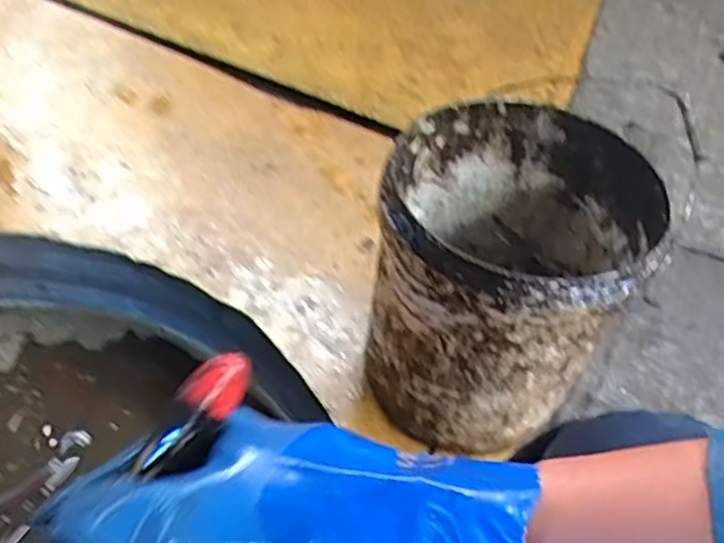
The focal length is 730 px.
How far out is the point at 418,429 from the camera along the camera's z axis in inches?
33.26

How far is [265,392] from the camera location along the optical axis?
561 mm

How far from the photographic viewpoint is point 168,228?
1.060 metres

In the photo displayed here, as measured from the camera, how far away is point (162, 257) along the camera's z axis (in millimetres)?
1028

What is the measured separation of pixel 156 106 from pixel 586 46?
2.414ft

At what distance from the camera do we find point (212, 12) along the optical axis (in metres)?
1.400

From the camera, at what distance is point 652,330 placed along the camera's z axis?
0.975m

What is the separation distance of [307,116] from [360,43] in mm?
227

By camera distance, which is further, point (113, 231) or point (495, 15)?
point (495, 15)

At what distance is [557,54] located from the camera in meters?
1.243

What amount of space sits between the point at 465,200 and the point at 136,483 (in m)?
0.629

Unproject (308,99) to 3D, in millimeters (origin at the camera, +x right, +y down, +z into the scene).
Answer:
(-87, -279, 1186)

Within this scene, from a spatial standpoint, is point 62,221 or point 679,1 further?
point 679,1

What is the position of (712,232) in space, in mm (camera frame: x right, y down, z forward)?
(519, -57, 1053)

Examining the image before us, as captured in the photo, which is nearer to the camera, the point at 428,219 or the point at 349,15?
the point at 428,219

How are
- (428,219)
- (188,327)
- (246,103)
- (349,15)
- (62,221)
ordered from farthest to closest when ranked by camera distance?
1. (349,15)
2. (246,103)
3. (62,221)
4. (428,219)
5. (188,327)

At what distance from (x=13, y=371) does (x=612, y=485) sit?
0.450m

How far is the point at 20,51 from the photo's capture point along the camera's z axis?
130.8 centimetres

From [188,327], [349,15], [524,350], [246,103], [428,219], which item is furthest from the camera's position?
[349,15]

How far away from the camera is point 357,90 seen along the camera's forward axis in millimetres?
1236

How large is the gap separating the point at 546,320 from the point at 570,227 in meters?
0.241

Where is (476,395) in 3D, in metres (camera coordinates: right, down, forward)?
(0.121, 0.132, 0.769)
